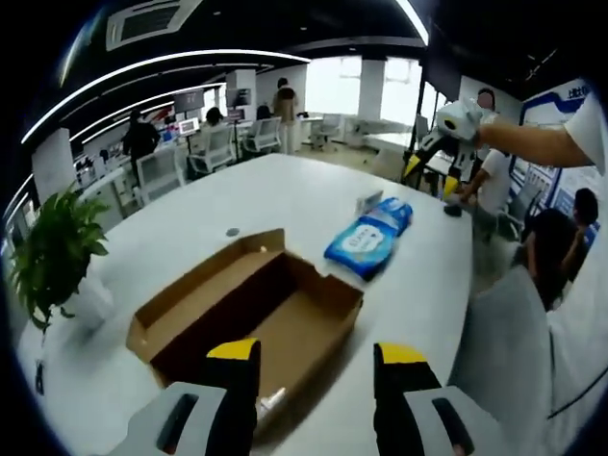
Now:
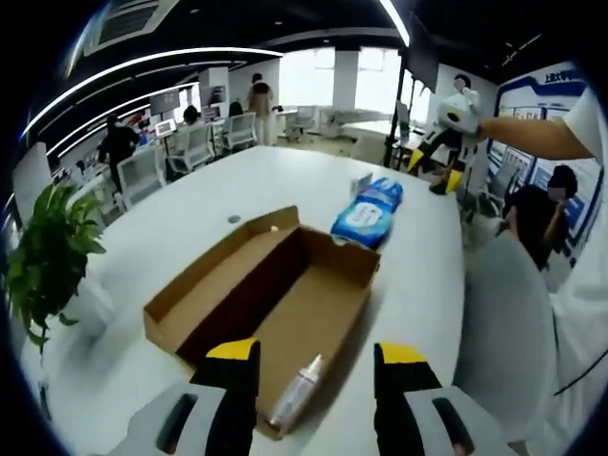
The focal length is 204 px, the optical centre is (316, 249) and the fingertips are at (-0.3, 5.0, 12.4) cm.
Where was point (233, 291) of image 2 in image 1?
[211, 309]
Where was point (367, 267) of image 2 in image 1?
[347, 302]
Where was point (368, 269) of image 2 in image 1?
[349, 304]
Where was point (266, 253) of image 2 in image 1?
[249, 275]
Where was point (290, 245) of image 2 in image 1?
[274, 269]
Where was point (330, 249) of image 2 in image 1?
[313, 278]
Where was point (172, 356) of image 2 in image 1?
[147, 365]
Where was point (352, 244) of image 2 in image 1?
[334, 277]
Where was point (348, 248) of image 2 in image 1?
[330, 280]
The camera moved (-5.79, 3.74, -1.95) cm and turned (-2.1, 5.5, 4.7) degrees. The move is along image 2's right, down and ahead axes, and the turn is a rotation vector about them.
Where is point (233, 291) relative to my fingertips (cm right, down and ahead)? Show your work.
Same point in image 1: (211, 309)
Lens distortion: too large to triangulate
Estimated depth ~ 25.7 cm
Right of the camera ~ -11.4 cm
Down from the camera ~ 5.8 cm
From the fingertips = (right, down, depth) - fingertips = (-11.4, 5.8, 25.7) - (-0.3, 5.0, 12.4) = (-11.1, 0.8, 13.3) cm
Is that point where the fingertips would close? no
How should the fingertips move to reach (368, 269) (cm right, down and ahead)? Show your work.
Same point in image 1: (349, 304)
Lens distortion: small
Corrected for the turn = (349, 304) rotated by (2.1, -5.5, -4.7) degrees = (333, 293)
Disparity in x = 333 - 368 = -35 px
Pixels from centre = 333 - 316 = 17 px
Depth = (focal length * move right - pixels from centre * move ahead) / disparity = (204 * (-5.79) - 17 * (-1.95)) / (-35) = (-1181.16 - (-33.15)) / (-35) = -1148.01 / (-35) = 32.8 cm
Right of the camera ~ 8.6 cm
Down from the camera ~ 3.4 cm
From the fingertips = (right, down, depth) - fingertips = (8.6, 3.4, 32.8) - (-0.3, 5.0, 12.4) = (8.9, -1.6, 20.4) cm
Is that point where the fingertips would close? no
